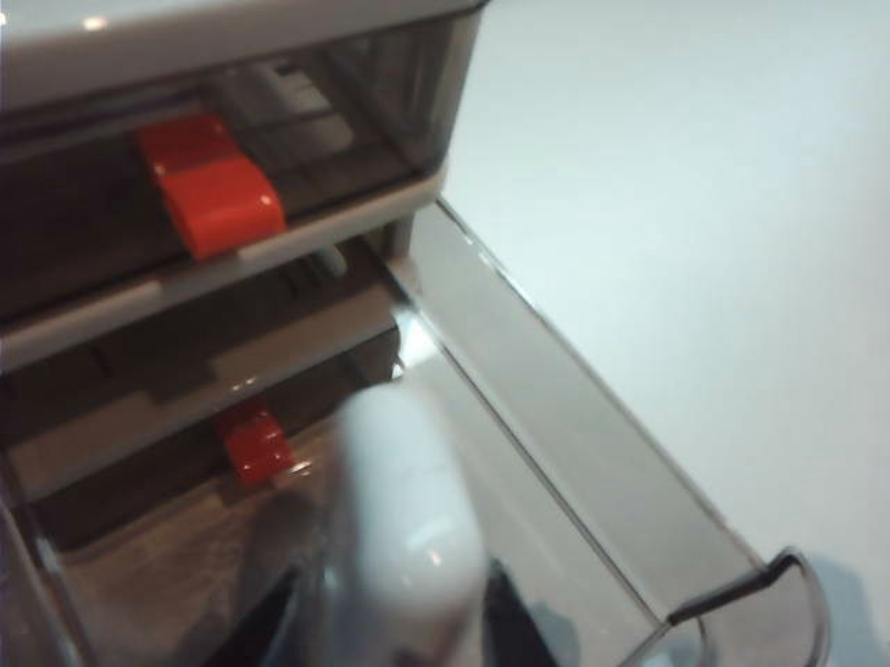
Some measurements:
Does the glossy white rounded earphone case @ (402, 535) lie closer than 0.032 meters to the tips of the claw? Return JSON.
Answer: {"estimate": true}
